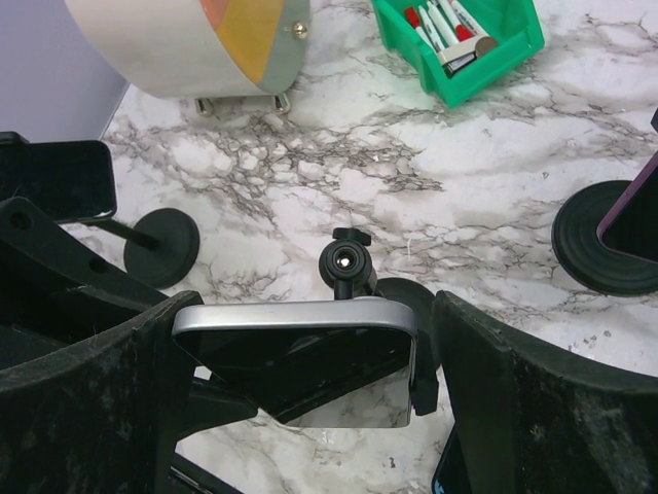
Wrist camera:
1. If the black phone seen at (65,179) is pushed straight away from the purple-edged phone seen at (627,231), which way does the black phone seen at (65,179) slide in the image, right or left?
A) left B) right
A
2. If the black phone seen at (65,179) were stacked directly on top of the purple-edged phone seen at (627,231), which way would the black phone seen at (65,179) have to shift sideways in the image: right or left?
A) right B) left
A
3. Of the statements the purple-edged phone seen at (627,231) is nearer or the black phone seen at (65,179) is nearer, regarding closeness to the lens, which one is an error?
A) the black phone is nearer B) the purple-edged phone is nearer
A
